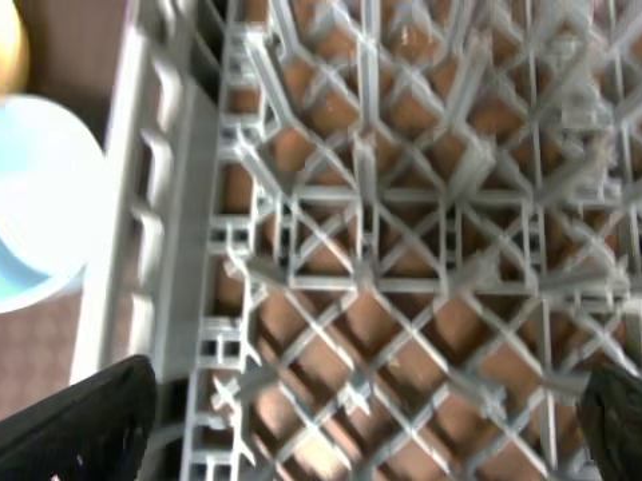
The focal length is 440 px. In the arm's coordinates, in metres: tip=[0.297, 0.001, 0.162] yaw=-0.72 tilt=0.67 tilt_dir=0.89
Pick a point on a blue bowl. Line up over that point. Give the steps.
Blue bowl: pixel (2, 201)
Going straight down, the gripper lands at: (375, 364)
Offset right in the image ≈ -0.239 m
Offset up in the image ≈ 0.098 m
Image right, in the arm's axes = (cos(yaw), sin(yaw)) = (cos(-0.72), sin(-0.72)) = (0.752, -0.659)
Image up, in the arm's axes = (-sin(yaw), cos(yaw)) = (0.659, 0.752)
Move = offset right × image right + offset up × image up = -0.239 × (0.752, -0.659) + 0.098 × (0.659, 0.752) = (-0.115, 0.231) m
New position = tip + move = (0.297, 0.001) + (-0.115, 0.231) = (0.182, 0.232) m
Length of the move = √((-0.115)² + 0.231²) = 0.258 m
Lined up before the move (within 0.02 m)? 0.258 ≥ 0.02, so no
